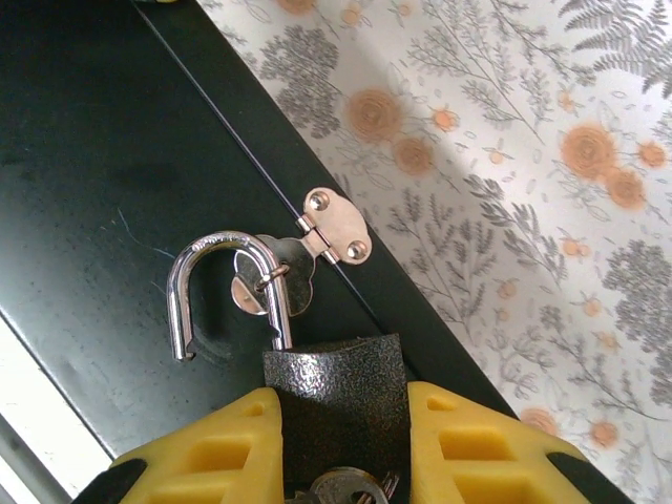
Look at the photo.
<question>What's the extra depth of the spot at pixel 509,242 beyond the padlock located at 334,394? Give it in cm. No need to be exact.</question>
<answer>23</answer>
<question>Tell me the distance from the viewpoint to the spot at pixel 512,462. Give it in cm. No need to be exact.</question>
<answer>6</answer>
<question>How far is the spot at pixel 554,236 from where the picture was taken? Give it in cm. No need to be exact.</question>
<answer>31</answer>
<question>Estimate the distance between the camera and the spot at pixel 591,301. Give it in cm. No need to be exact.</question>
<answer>31</answer>
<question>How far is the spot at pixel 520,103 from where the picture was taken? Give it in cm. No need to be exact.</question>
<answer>32</answer>
